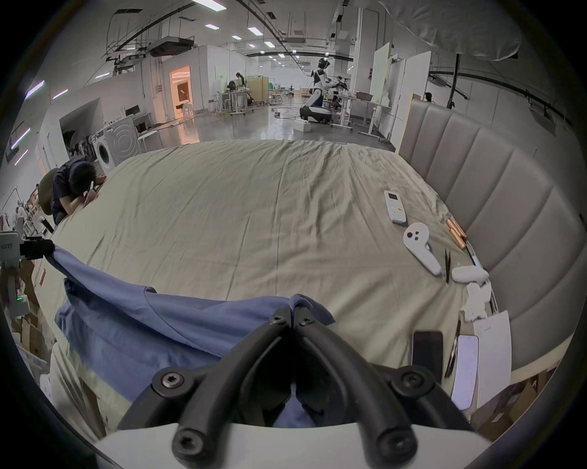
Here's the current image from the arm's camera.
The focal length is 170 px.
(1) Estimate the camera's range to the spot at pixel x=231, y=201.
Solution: It's roughly 43.9 cm from the lens.
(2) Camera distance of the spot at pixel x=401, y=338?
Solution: 21.7 cm.
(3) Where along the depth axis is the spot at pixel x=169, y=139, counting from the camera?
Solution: Depth: 302.8 cm.
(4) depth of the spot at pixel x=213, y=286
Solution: The camera is 27.7 cm from the spot at pixel x=213, y=286.
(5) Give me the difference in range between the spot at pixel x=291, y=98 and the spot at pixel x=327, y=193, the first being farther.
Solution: 455.4 cm more distance.
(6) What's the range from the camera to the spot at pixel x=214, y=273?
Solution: Looks like 29.5 cm.
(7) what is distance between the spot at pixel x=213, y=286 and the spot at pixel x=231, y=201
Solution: They're about 24.3 cm apart.
